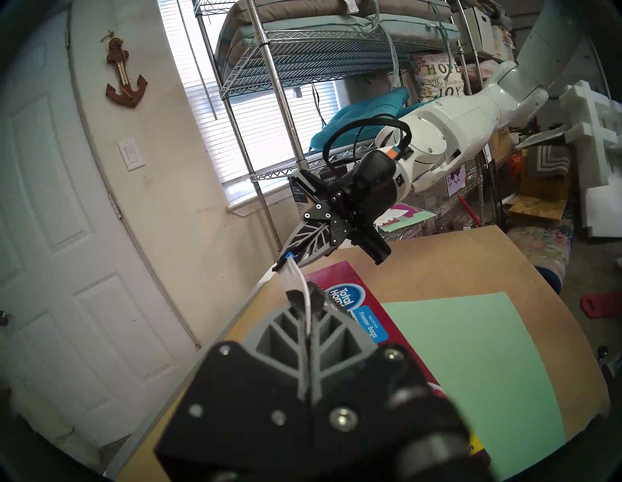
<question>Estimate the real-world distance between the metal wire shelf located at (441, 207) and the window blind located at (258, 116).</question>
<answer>Straight line: 1005 millimeters.</answer>
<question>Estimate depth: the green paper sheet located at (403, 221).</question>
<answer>It's about 959 millimeters away.</answer>
